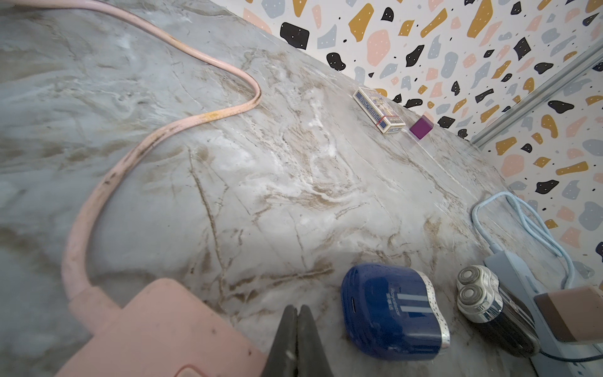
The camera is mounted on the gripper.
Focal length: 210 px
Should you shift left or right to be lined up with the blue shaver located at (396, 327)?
From what I can see, right.
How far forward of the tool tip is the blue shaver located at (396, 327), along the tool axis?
Around 1.5 cm to go.
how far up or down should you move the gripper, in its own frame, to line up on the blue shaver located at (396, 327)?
Shift 3.1 cm down.
